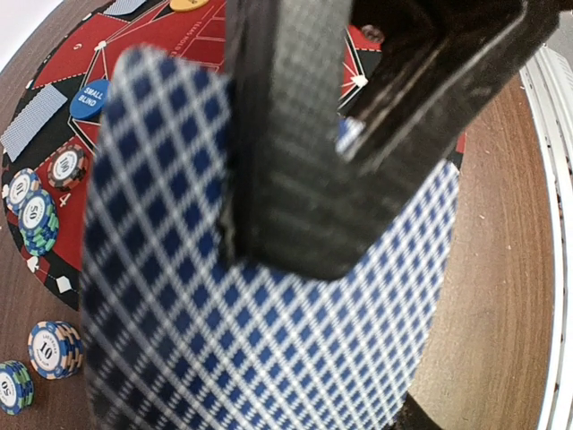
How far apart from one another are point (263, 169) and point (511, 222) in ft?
0.803

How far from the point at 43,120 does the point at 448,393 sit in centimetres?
41.6

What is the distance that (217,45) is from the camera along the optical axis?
0.246 meters

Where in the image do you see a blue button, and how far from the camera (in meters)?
(92,97), 0.222 meters

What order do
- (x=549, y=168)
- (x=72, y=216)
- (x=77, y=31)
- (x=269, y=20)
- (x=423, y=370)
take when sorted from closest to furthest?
(x=269, y=20) → (x=423, y=370) → (x=72, y=216) → (x=549, y=168) → (x=77, y=31)

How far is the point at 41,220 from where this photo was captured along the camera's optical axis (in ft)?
0.567

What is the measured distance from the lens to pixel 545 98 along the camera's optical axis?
251 mm

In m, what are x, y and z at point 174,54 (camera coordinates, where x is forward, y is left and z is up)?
(0.243, 0.116, 0.163)

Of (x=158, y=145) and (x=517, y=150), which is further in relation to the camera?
(x=517, y=150)

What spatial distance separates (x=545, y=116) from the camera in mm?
241

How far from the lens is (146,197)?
33mm

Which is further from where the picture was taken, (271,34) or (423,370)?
(423,370)

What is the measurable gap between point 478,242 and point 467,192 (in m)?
0.040

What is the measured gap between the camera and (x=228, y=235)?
0.038 m

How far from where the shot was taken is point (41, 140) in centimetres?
21.2

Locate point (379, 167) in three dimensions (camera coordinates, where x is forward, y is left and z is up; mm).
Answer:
(37, -11, 7)

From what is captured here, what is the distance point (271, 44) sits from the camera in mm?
28
